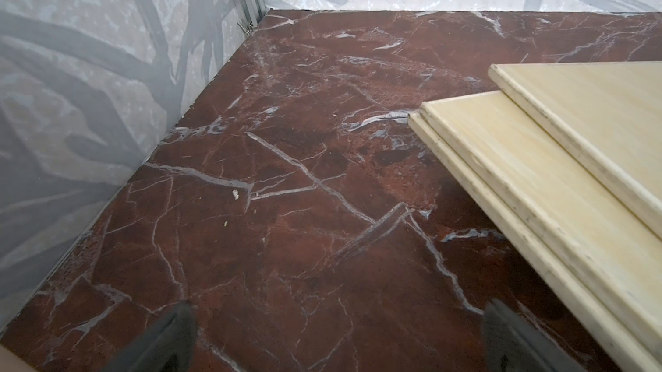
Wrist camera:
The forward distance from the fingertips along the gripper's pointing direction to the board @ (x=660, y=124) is 3 in.
